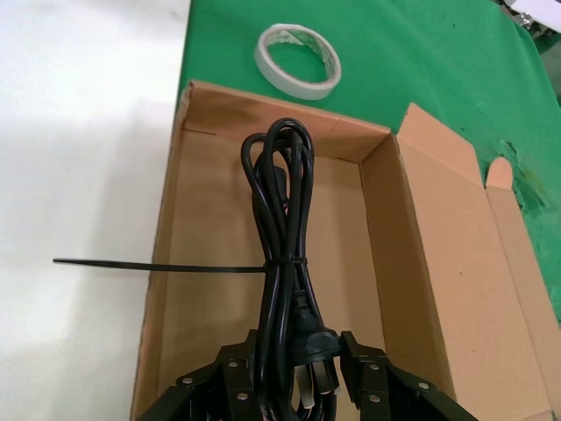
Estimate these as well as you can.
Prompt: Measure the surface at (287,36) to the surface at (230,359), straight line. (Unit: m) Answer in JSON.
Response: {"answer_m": 0.345}

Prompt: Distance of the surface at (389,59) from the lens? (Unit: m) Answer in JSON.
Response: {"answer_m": 0.435}

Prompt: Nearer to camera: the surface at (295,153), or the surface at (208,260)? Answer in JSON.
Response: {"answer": "surface at (295,153)"}

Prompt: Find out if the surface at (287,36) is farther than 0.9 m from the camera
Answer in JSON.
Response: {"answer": false}

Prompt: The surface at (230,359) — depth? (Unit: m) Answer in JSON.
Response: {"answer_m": 0.118}

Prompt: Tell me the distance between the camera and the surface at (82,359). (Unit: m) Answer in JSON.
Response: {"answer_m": 0.193}

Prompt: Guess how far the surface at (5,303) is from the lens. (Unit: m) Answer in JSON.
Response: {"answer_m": 0.190}

